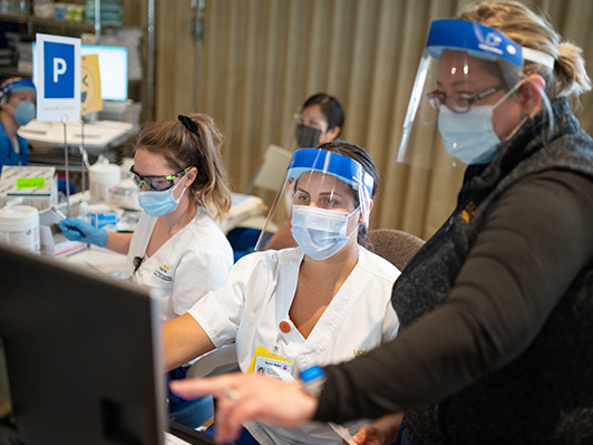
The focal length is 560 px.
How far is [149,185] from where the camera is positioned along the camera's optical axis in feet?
6.14

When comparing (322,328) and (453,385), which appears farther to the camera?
(322,328)

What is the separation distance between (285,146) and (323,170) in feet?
9.12

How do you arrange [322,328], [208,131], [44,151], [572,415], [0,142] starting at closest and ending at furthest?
[572,415], [322,328], [208,131], [0,142], [44,151]

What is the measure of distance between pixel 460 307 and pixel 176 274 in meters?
1.27

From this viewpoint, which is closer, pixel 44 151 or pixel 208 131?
pixel 208 131

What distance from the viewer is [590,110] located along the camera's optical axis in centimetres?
344

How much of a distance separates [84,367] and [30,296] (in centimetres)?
11

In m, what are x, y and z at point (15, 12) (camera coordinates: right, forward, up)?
(-2.19, 4.38, 1.63)

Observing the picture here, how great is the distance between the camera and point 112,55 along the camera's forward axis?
3.96 meters

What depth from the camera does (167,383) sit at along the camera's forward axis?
1584mm

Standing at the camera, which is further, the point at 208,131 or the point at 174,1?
the point at 174,1

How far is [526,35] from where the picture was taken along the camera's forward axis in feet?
2.83

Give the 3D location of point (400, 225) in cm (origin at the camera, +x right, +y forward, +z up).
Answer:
(75, 404, -2)

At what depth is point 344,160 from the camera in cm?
136

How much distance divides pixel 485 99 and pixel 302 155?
1.93 ft

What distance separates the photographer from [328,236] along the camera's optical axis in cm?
138

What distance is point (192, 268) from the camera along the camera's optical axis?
5.84ft

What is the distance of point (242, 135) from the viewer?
439 cm

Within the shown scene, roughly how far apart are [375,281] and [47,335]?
34.6 inches

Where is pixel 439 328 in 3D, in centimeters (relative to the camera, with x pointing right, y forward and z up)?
(17, 66, -12)

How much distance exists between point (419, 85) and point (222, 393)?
2.43ft

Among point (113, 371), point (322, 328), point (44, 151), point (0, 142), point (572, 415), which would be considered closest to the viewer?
point (113, 371)
